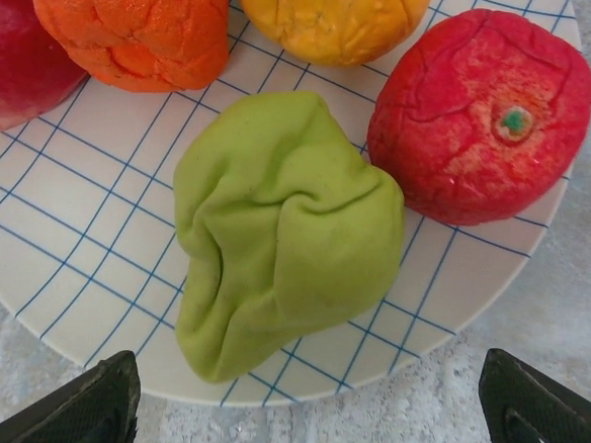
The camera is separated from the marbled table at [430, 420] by 5.4 inches.
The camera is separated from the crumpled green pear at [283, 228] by 3.5 inches.
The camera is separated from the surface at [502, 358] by 3.3 inches.
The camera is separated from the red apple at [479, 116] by 3.6 inches.
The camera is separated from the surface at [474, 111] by 3.6 inches.
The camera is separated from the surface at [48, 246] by 5.9 inches.
